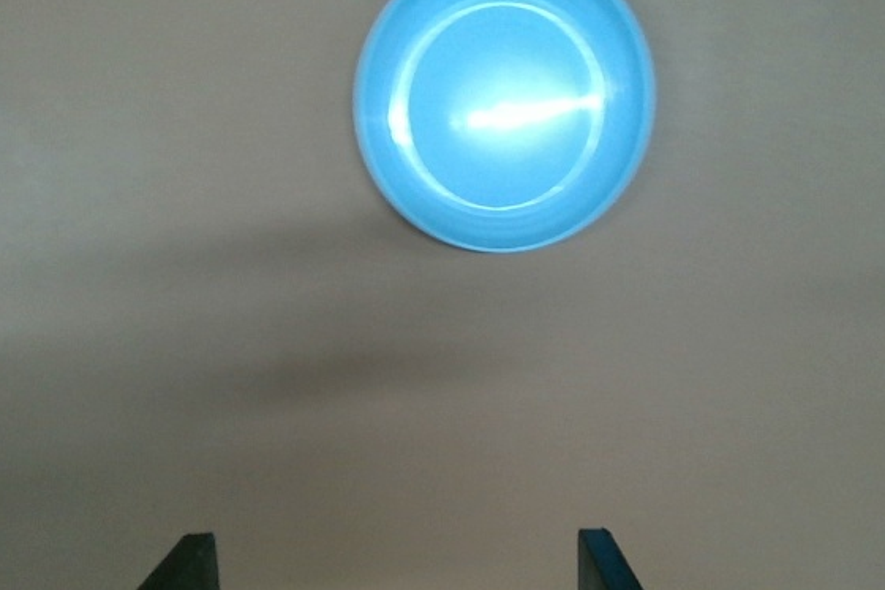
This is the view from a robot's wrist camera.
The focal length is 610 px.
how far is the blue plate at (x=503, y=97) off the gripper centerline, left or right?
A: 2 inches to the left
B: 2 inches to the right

B

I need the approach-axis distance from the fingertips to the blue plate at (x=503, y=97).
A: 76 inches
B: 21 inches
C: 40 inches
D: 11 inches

D

